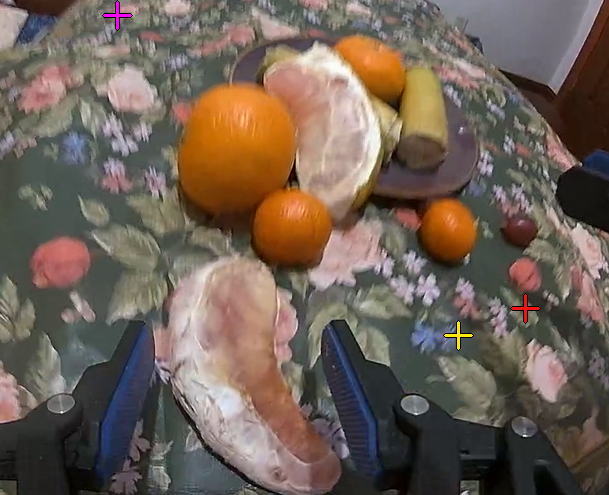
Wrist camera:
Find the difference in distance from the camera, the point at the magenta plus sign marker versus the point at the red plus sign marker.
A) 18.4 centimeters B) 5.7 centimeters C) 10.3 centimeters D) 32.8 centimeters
A
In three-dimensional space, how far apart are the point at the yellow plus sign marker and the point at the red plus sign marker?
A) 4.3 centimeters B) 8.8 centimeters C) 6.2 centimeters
C
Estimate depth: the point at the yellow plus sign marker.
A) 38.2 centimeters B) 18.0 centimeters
B
